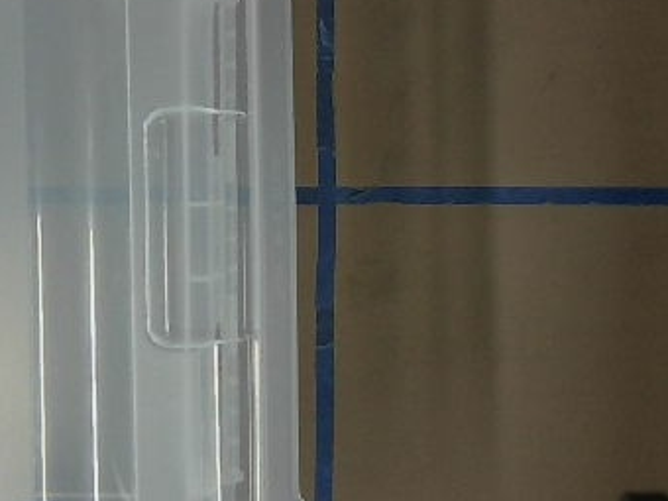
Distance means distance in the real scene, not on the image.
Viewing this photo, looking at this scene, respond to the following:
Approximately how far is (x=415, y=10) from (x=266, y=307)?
225 mm

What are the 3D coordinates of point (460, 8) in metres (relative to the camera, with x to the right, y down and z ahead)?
(0.070, -0.133, 0.501)

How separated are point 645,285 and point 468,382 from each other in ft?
0.36

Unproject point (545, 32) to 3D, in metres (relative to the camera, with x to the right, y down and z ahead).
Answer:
(0.116, -0.120, 0.505)

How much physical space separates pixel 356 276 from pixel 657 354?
172 millimetres

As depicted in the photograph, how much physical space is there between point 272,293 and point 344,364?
17.4 centimetres

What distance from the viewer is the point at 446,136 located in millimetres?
507

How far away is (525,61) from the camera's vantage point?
0.51 m

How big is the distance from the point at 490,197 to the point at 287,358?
0.20 meters

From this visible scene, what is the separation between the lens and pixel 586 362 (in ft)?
1.72

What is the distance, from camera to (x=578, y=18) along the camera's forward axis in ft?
1.66

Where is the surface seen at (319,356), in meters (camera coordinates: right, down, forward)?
(-0.008, 0.059, 0.515)

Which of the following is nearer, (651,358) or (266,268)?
(266,268)

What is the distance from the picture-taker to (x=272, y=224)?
1.138ft

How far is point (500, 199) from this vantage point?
0.51 metres

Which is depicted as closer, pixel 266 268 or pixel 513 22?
pixel 266 268

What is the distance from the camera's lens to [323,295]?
1.673ft

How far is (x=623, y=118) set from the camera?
512mm

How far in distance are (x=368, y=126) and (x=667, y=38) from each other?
0.560ft

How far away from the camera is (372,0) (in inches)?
19.57
